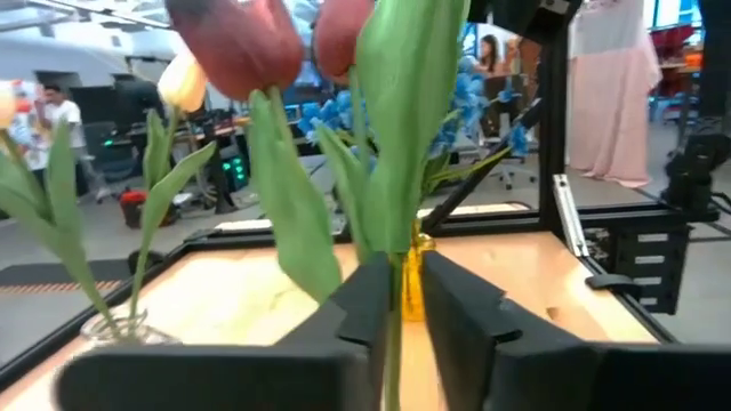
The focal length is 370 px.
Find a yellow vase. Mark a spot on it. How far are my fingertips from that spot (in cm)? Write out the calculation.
Where the fingertips would meet: at (402, 273), depth ~ 11.0 cm
Yellow vase: at (412, 297), depth ~ 45.4 cm
Forward = object depth - fingertip depth = 45.4 - 11.0 = 34.4 cm
Right of the fingertips ~ 4.4 cm
Down from the fingertips ~ 8.9 cm
Straight-line distance = sqrt(forward**2 + right**2 + down**2) = sqrt(34.4**2 + 4.4**2 + 8.9**2) = 35.8 cm
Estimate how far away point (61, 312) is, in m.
2.35
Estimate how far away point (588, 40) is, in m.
3.54
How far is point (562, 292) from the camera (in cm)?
49.8
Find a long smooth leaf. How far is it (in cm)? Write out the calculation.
Position in the image: (292, 201)
Edges: (262, 204), (314, 188)
Apparent span = sqrt((314 - 262)**2 + (204 - 188)**2) = 54 px
Physical span ~ 1.9 cm
Distance from the camera = focal length * physical span / apparent span = 370 * 1.9 / 54 = 13.0 cm
